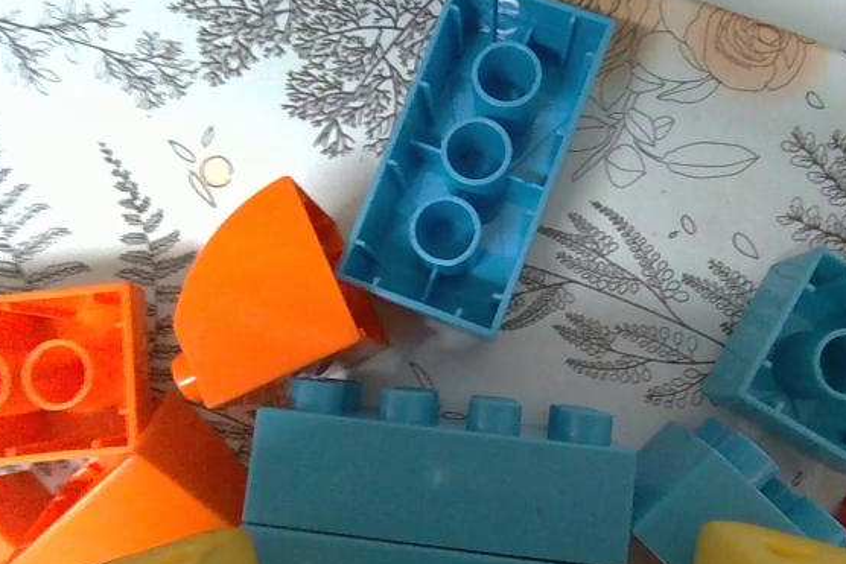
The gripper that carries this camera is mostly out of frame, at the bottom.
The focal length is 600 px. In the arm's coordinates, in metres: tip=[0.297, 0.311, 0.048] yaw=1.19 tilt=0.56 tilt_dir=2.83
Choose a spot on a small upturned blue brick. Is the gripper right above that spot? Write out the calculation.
Small upturned blue brick: at (837, 367)
Going straight down, the gripper lands at: (476, 554)
Offset right in the image ≈ 0.069 m
Offset up in the image ≈ 0.029 m
Image right, in the arm's axes = (cos(yaw), sin(yaw)) = (cos(1.19), sin(1.19)) = (0.372, 0.928)
Image up, in the arm's axes = (-sin(yaw), cos(yaw)) = (-0.928, 0.372)
Move = offset right · image right + offset up · image up = 0.069 · (0.372, 0.928) + 0.029 · (-0.928, 0.372) = (-0.001, 0.075) m
New position = tip + move = (0.297, 0.311) + (-0.001, 0.075) = (0.296, 0.386) m
Distance to move = √((-0.001)² + 0.075²) = 0.075 m
Lined up (within 0.02 m)? 0.075 ≥ 0.02, so no
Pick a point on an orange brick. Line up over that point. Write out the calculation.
Orange brick: at (54, 374)
Going straight down, the gripper lands at: (476, 554)
Offset right in the image ≈ -0.078 m
Offset up in the image ≈ 0.030 m
Image right, in the arm's axes = (cos(yaw), sin(yaw)) = (cos(1.19), sin(1.19)) = (0.372, 0.928)
Image up, in the arm's axes = (-sin(yaw), cos(yaw)) = (-0.928, 0.372)
Move = offset right · image right + offset up · image up = -0.078 · (0.372, 0.928) + 0.030 · (-0.928, 0.372) = (-0.057, -0.061) m
New position = tip + move = (0.297, 0.311) + (-0.057, -0.061) = (0.240, 0.250) m
Distance to move = √((-0.057)² + (-0.061)²) = 0.083 m
Lined up to begin with (within 0.02 m)? 0.083 ≥ 0.02, so no
